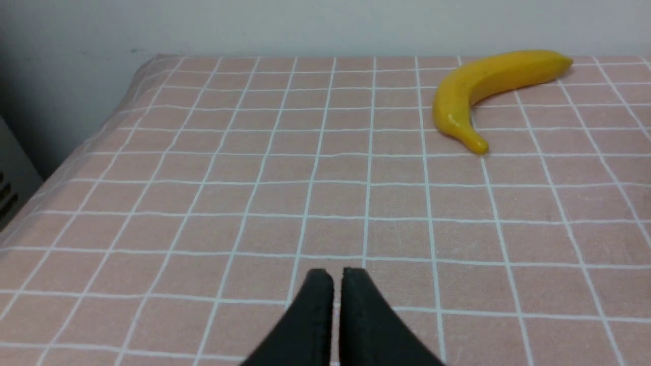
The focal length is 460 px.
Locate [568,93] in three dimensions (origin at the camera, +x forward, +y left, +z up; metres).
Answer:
(0.460, -0.240, 0.095)

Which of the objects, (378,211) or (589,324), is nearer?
(589,324)

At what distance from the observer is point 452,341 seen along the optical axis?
26.8 cm

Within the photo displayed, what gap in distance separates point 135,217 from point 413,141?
0.804 feet

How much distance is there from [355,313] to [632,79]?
0.507 meters

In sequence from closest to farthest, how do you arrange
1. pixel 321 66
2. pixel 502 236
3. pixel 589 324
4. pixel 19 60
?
pixel 589 324 < pixel 502 236 < pixel 321 66 < pixel 19 60

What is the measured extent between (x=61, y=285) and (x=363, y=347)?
0.306 meters

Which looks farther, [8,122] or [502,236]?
[8,122]

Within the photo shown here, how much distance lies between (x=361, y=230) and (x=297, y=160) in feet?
0.336

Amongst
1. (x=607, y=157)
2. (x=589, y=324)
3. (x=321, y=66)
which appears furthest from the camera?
(x=321, y=66)

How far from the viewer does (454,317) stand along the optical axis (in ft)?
0.917

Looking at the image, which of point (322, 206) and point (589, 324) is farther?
point (322, 206)

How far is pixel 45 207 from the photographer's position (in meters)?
0.379

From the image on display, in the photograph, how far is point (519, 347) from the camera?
10.32 inches

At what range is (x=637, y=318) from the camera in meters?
0.271

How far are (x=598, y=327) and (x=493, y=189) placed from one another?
0.126 m

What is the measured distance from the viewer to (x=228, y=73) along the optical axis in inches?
21.20

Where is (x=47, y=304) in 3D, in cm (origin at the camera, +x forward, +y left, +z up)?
(30.6, 18.6, -7.7)

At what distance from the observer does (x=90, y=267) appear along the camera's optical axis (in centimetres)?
32.8

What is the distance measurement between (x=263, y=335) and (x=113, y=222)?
16.4 cm

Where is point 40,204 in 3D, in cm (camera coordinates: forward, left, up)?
(38.4, 23.8, -1.3)

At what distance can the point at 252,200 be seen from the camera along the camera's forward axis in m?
0.371

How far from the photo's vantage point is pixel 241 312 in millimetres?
291
